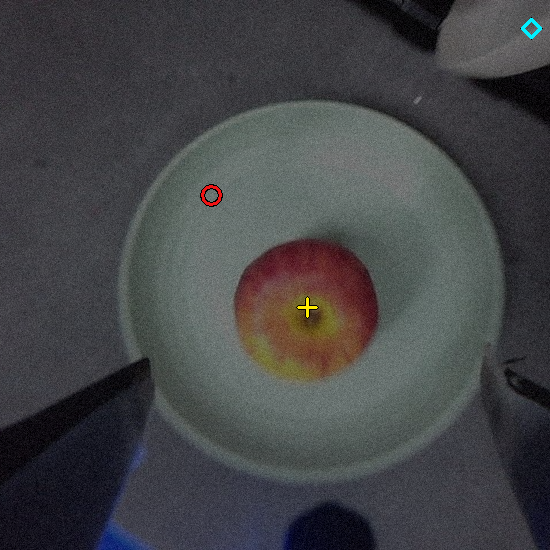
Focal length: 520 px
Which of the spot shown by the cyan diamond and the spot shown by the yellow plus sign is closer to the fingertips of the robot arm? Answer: the spot shown by the yellow plus sign
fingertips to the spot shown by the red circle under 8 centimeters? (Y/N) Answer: N
